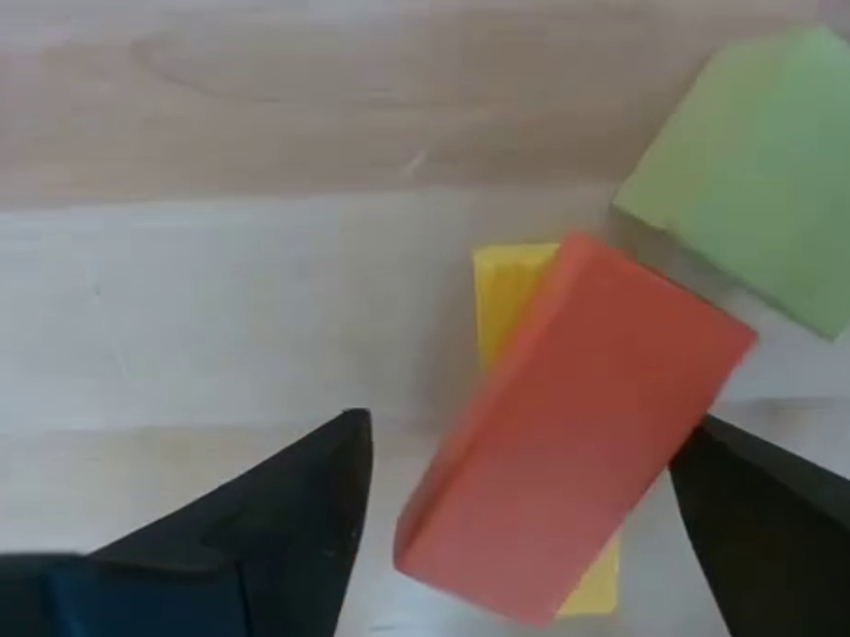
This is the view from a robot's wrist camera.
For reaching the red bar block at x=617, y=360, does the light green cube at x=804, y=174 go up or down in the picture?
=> down
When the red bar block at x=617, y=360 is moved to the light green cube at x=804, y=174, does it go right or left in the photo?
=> right
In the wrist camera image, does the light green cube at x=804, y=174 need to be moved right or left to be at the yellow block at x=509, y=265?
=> left
